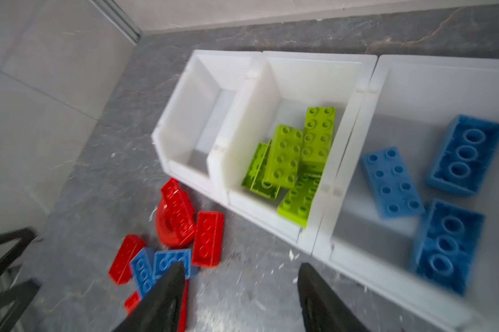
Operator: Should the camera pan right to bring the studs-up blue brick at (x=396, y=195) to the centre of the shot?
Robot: Yes.
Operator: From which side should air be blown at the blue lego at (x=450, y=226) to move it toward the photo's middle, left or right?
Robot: Right.
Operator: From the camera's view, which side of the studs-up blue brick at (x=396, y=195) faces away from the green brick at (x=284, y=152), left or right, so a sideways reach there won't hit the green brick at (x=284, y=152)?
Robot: Right.
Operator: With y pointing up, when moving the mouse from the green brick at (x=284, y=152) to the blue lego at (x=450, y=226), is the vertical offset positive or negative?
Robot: Negative.
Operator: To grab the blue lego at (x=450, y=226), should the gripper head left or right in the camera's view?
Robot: Right.
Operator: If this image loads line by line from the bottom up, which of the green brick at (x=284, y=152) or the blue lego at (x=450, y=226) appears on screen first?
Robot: The blue lego.
